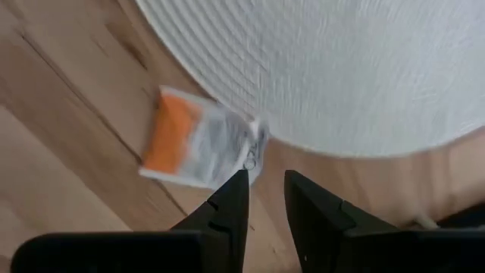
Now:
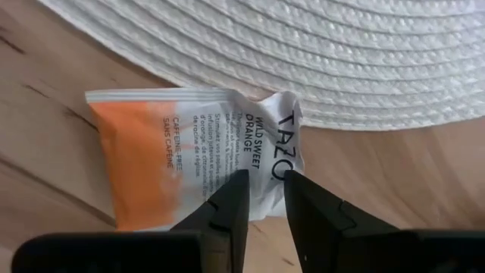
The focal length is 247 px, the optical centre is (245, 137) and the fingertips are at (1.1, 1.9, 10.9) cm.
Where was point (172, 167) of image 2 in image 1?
[188, 140]
